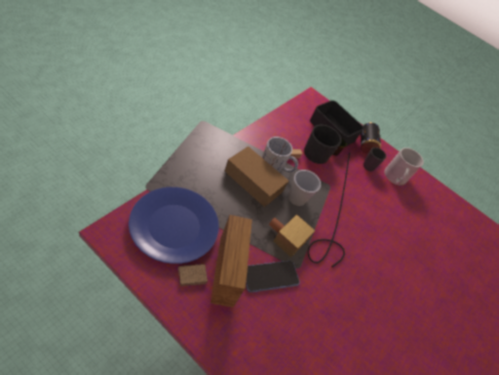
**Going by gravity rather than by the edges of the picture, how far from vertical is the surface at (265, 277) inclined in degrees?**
about 90 deg

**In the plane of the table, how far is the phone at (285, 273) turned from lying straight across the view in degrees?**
about 14 deg

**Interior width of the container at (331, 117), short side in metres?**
about 0.112 meters

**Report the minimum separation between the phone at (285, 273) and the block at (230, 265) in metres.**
about 0.010 meters

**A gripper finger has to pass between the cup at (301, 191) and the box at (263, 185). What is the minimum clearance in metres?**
about 0.011 meters

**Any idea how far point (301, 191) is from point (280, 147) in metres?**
about 0.195 meters

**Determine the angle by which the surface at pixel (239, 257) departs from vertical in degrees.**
about 90 deg

